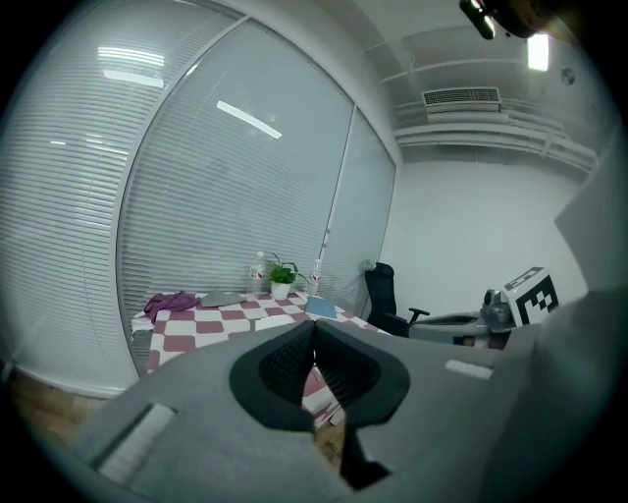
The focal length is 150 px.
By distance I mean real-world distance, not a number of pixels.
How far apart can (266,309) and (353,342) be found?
60.9 cm

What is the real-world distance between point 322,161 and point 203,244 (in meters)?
0.849

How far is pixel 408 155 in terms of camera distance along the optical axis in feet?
6.027

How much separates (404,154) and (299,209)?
7.235 feet

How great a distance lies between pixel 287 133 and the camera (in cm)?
69.1

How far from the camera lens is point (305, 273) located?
1000 mm

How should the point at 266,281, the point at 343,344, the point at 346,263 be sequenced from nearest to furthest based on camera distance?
the point at 343,344
the point at 266,281
the point at 346,263

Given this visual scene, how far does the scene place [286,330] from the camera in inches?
3.38

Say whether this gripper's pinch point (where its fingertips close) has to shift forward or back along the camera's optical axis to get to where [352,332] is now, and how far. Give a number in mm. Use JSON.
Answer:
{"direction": "back", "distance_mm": 27}

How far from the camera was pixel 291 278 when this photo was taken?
30.13 inches

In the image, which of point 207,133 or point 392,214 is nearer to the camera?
point 207,133

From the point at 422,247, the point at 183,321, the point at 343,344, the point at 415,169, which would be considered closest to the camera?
the point at 343,344

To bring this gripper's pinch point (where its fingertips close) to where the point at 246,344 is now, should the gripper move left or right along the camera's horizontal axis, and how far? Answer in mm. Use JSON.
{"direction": "left", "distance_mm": 42}

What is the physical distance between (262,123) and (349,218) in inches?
36.54

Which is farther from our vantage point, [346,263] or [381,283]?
[381,283]

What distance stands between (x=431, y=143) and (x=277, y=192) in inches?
88.29

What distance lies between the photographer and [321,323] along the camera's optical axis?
0.321 ft

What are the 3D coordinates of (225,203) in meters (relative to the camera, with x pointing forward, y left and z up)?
(0.586, 0.391, 0.202)

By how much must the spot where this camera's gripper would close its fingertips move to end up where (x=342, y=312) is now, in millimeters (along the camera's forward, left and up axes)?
(633, -149, -285)

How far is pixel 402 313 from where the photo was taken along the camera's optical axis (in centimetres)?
161.9

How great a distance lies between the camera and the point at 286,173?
751 mm

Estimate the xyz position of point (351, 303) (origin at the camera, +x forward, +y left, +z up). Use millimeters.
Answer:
(1587, -434, -607)

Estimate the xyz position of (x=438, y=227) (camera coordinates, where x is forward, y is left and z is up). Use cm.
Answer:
(150.5, -154.4, 27.2)

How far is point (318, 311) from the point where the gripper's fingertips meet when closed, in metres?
0.620

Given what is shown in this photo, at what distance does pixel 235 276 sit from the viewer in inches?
26.91

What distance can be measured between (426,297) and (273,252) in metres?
1.821
